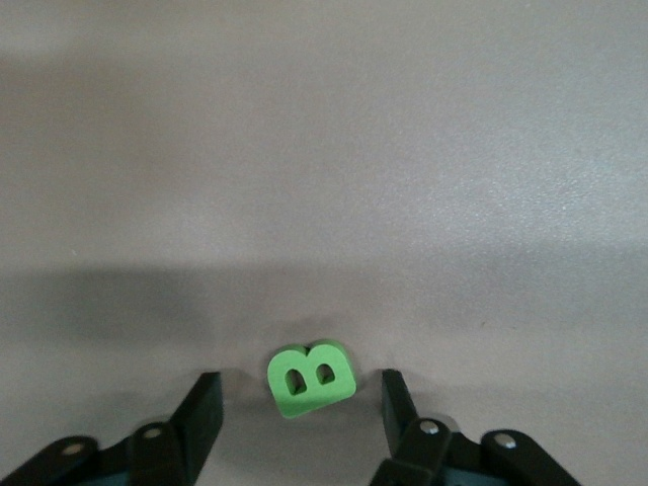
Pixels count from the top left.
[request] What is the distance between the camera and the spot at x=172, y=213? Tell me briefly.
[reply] The camera is 164 mm from the spot at x=172, y=213.
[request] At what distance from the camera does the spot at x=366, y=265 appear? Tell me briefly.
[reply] Close to 156 mm.
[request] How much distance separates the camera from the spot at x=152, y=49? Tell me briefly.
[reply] Roughly 165 mm from the viewpoint.
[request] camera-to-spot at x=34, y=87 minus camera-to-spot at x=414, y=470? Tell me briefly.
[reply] That's about 83 mm.
